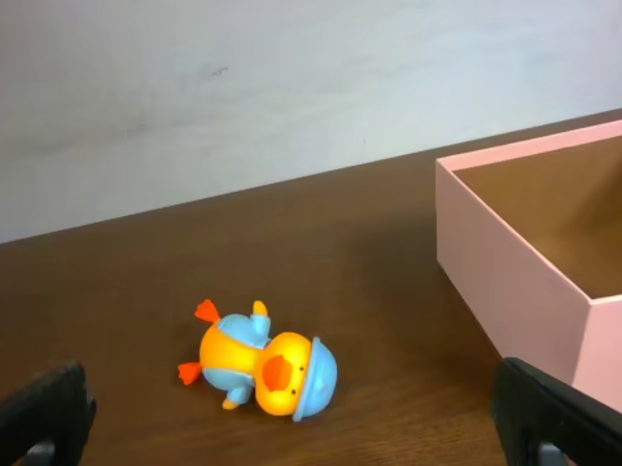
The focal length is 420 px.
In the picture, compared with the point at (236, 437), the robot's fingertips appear higher.
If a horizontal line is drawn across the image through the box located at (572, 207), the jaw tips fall below it.
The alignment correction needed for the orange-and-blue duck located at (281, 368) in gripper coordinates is 0.9cm to the left and 12.3cm down.
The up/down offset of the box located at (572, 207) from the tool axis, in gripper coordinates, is 6.7cm down.
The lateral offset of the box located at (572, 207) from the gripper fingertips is 24.1cm to the right.
